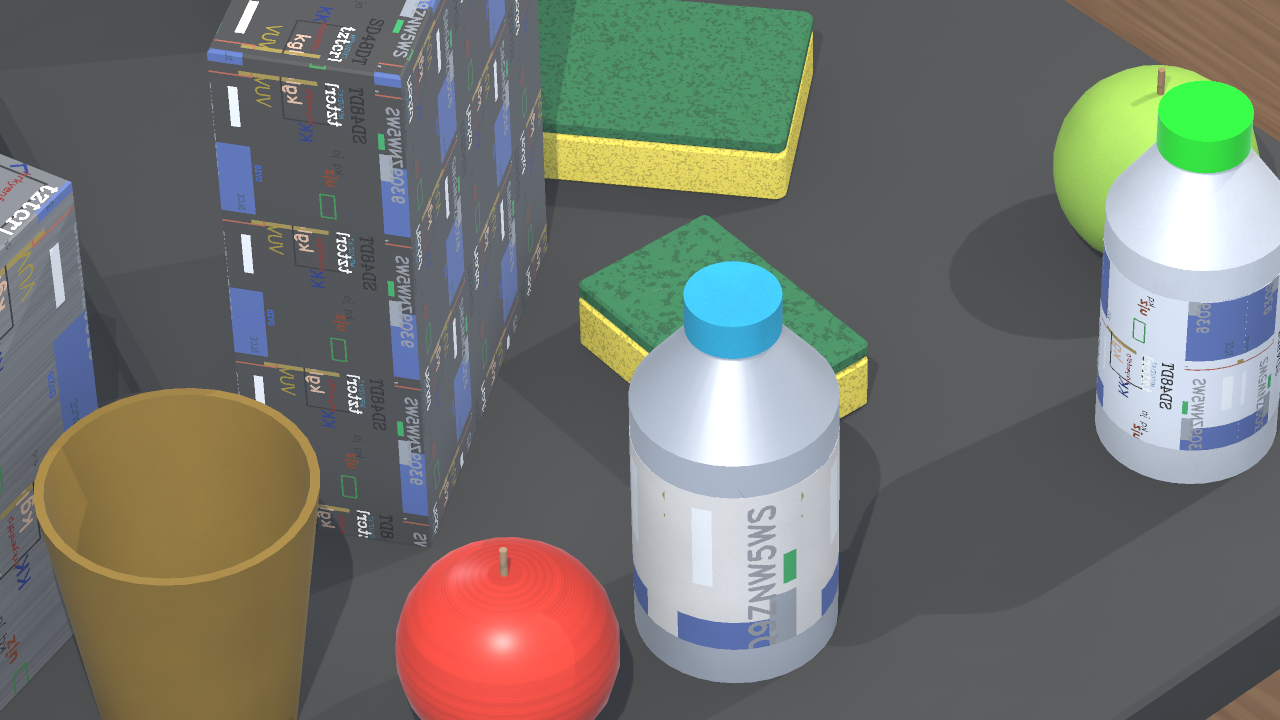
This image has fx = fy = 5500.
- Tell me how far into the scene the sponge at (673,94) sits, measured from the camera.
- 1.90 m
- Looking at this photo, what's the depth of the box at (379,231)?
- 1.69 m
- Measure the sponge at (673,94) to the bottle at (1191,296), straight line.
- 0.24 m
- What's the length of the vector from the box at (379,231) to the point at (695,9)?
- 0.28 m
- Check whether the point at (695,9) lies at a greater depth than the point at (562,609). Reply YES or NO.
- YES
